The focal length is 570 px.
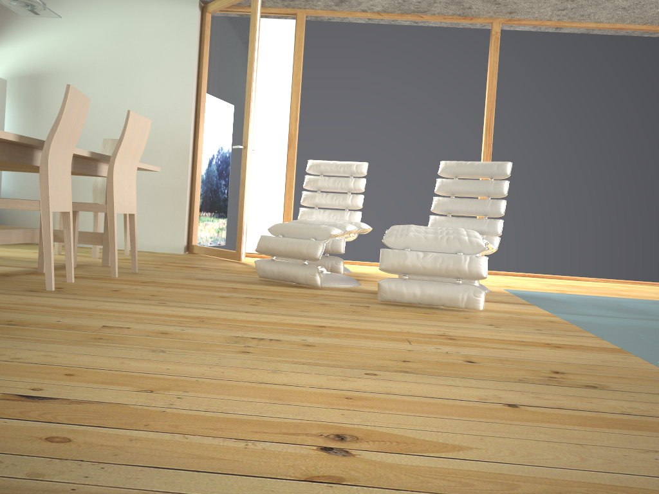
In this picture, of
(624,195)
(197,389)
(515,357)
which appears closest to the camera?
(197,389)

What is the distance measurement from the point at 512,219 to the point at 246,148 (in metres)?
2.62

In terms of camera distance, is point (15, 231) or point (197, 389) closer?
point (197, 389)

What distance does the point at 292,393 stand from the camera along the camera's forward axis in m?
1.45

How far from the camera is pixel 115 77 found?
5528 mm

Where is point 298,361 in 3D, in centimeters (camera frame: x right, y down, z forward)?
(-10, 41, 177)

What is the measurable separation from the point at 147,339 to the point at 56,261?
259 centimetres

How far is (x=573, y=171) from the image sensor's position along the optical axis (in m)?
5.45

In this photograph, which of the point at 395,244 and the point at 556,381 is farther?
the point at 395,244

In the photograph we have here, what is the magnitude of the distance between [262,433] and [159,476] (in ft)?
0.86

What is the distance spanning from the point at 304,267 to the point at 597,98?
3605 mm

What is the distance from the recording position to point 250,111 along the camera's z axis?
492cm

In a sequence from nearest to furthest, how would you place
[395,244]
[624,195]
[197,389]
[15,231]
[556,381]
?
[197,389]
[556,381]
[395,244]
[15,231]
[624,195]

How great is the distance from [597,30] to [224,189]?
383 cm

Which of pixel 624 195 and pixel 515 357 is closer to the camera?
pixel 515 357

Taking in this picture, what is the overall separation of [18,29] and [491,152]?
4.76 metres

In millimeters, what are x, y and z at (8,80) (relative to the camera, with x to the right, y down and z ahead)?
(-3141, -1468, 5585)

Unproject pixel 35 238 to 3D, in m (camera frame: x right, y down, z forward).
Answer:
(-2.03, 0.06, 3.94)

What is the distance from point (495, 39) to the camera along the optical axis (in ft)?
17.9

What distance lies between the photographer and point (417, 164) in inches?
218

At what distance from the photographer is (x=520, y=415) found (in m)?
1.39

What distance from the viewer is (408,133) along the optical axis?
5.53 m

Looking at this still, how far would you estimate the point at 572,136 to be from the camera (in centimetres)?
544
